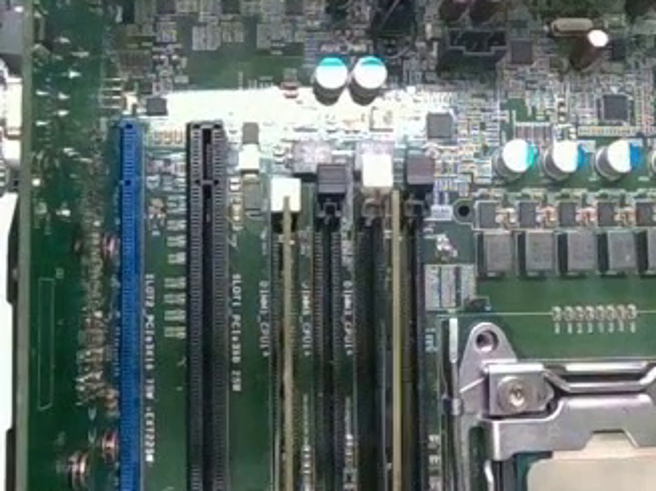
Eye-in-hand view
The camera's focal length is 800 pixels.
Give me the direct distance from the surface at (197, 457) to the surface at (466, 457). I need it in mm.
63
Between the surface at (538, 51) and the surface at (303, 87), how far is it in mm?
61
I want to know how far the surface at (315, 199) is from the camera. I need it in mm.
192
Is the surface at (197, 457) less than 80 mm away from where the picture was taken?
No
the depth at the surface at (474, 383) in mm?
192
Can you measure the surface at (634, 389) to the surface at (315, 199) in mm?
90
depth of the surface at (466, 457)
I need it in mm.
190
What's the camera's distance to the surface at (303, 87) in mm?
197
